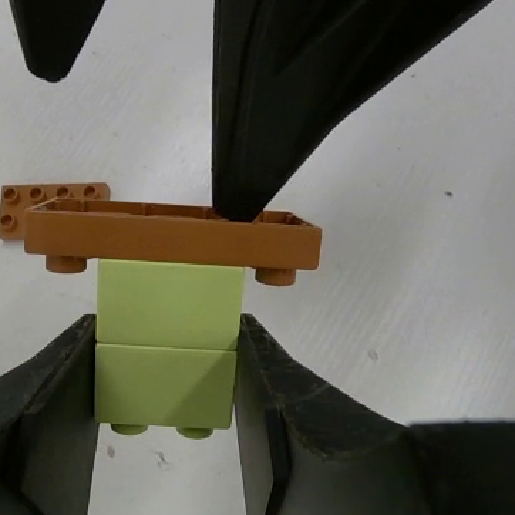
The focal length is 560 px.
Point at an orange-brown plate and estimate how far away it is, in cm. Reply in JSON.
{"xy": [170, 236], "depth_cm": 11.6}
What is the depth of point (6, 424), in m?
0.076
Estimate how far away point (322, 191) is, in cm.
30.9
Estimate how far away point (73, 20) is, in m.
0.170
